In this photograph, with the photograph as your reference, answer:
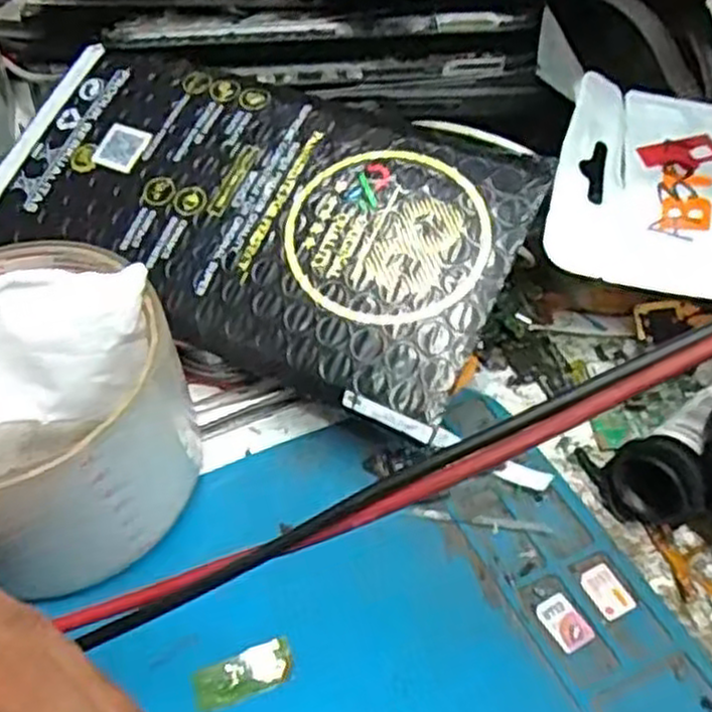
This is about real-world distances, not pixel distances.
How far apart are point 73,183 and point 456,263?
127mm

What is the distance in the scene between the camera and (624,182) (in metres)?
0.24

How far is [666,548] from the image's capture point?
21.8 cm

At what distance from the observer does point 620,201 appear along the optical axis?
239mm

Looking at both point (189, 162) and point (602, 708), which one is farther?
point (189, 162)

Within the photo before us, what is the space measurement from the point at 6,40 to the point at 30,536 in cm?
29.5

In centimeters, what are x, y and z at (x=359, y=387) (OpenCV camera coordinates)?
(0.0, 0.8, 21.1)

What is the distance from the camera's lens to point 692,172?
24.3 cm

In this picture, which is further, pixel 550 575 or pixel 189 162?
pixel 189 162

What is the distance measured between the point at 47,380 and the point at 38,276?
0.093ft

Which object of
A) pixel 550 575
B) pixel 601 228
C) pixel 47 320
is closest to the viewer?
pixel 47 320

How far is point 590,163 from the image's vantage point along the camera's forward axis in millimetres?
244

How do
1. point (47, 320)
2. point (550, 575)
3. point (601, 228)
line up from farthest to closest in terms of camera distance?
point (601, 228) > point (550, 575) > point (47, 320)

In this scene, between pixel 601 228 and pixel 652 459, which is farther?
pixel 601 228

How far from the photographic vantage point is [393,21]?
10.39 inches

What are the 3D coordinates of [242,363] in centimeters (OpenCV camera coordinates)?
(-3.3, 0.2, 22.1)

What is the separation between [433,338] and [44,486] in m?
0.10

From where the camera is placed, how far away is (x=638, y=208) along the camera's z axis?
9.41 inches

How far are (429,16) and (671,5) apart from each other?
0.261 ft

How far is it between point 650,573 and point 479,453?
0.279 ft

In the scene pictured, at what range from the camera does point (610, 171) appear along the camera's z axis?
244mm

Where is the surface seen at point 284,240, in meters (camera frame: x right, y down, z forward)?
(-0.021, -0.034, 0.226)

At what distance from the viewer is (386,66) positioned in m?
0.28
